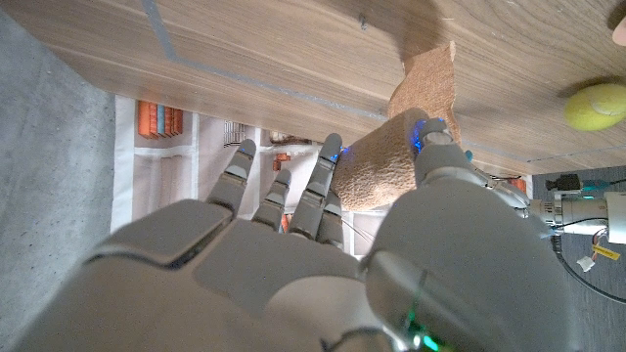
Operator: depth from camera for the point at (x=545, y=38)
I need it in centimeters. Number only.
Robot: 27.3
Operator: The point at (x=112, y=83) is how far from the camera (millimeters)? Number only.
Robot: 500
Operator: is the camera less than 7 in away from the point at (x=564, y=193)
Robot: No
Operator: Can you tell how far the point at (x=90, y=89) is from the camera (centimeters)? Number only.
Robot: 52.3
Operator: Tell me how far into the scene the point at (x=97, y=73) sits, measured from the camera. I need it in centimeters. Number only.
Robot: 46.8
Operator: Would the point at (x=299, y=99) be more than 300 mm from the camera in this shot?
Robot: Yes
